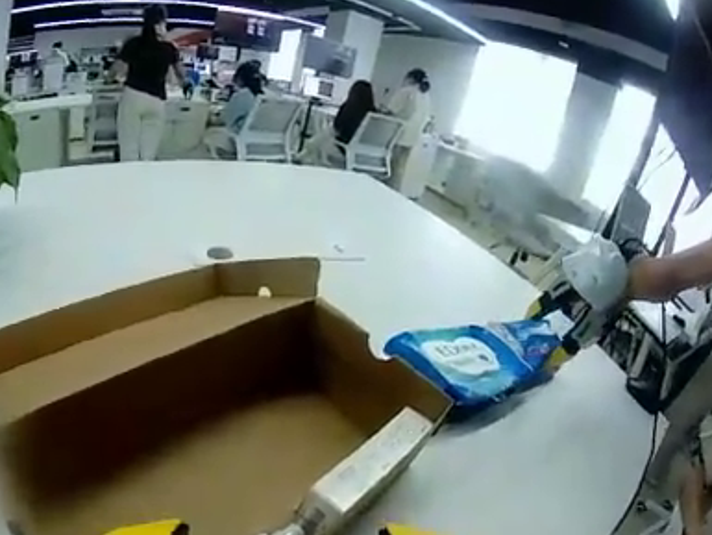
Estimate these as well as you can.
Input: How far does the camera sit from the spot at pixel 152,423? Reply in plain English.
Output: Close to 240 mm.
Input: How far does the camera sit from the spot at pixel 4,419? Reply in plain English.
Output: Close to 141 mm.
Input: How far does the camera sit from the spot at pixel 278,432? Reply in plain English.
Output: Close to 301 mm.
